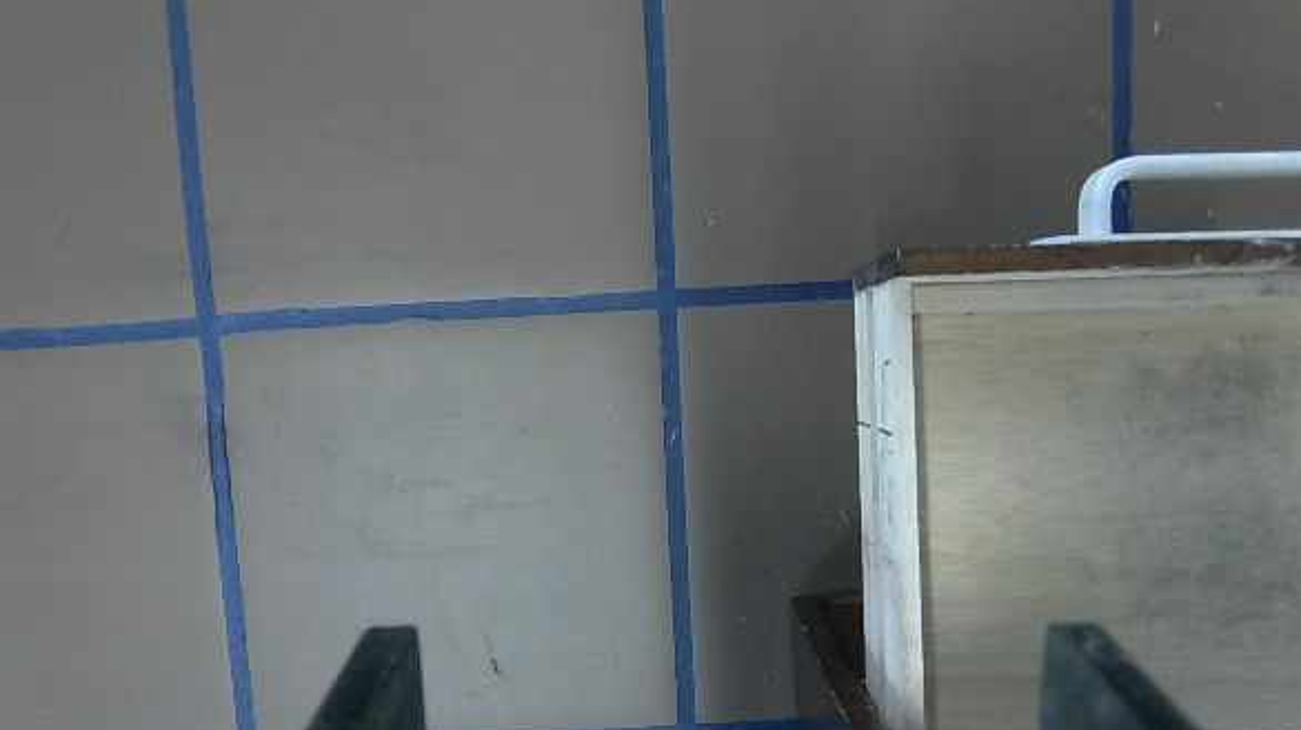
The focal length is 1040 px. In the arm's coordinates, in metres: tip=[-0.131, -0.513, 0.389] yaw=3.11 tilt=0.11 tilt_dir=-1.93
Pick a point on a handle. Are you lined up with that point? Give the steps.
Handle: at (1288, 163)
Spot straight below the gripper: (669, 385)
Gap right in the image: about 0.233 m
Gap up in the image: about 0.095 m
Image right, in the arm's axes = (cos(yaw), sin(yaw)) = (cos(3.11), sin(3.11)) = (-1.000, 0.032)
Image up, in the arm's axes = (-sin(yaw), cos(yaw)) = (-0.032, -1.000)
Move = gap right * image right + gap up * image up = 0.233 * (-1.000, 0.032) + 0.095 * (-0.032, -1.000) = (-0.236, -0.088) m
Target = tip + move = (-0.131, -0.513) + (-0.236, -0.088) = (-0.367, -0.601) m
Distance to move = sqrt((-0.236)^2 + (-0.088)^2) = 0.252 m
Lined up (within 0.02 m)? 0.252 >= 0.02, so no
